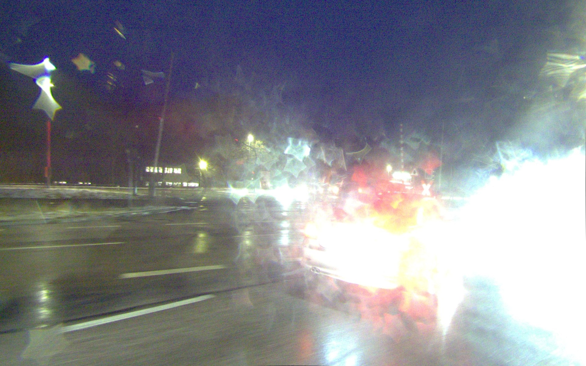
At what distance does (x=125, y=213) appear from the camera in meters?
13.3

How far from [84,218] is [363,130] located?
6325cm

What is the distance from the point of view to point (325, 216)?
155 inches

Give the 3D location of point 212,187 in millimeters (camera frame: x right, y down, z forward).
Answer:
(-12547, 260, 45772)

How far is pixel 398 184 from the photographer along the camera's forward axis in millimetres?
20845

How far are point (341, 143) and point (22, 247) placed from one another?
208 feet

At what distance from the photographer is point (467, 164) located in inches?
2032

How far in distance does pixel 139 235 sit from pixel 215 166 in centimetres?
4805

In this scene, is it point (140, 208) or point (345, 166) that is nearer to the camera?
point (140, 208)

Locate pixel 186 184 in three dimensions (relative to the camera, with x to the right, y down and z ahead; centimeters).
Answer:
(-1729, -15, 4759)

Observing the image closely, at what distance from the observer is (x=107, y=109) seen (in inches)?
1563

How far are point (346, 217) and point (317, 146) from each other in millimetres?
59946

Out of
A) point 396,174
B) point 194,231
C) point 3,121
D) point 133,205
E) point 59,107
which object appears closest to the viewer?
point 194,231

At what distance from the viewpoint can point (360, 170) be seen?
68044 millimetres

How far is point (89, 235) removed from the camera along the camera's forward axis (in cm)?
824

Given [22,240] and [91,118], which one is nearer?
[22,240]

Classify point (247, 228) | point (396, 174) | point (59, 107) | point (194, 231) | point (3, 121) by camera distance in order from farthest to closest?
point (59, 107)
point (3, 121)
point (396, 174)
point (247, 228)
point (194, 231)

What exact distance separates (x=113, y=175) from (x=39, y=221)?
125 ft

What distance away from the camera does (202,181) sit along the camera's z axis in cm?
5004

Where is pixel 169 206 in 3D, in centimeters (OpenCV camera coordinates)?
(-678, 112, 1624)

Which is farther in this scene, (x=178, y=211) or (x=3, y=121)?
(x=3, y=121)

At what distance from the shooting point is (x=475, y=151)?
5087 cm

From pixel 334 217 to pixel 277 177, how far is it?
5906cm
